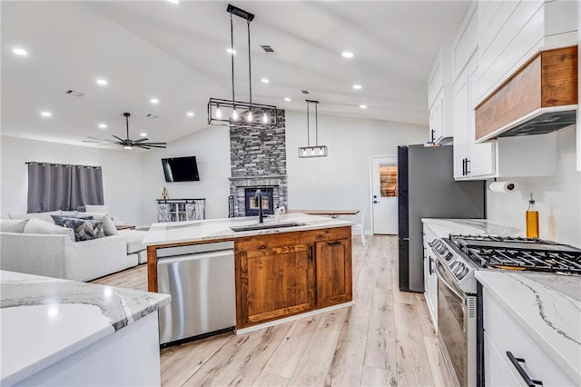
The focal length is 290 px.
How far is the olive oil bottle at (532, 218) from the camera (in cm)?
192.2
